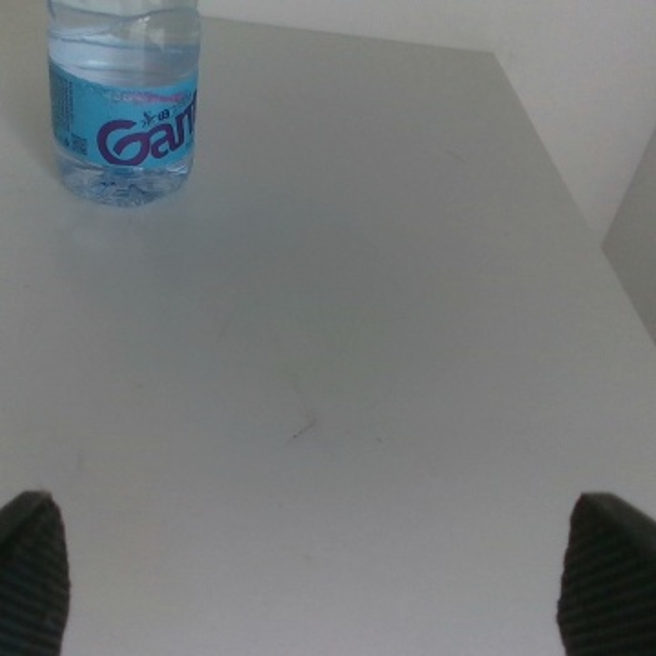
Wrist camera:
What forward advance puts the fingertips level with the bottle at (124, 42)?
0.261 metres
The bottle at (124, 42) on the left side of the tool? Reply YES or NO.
YES
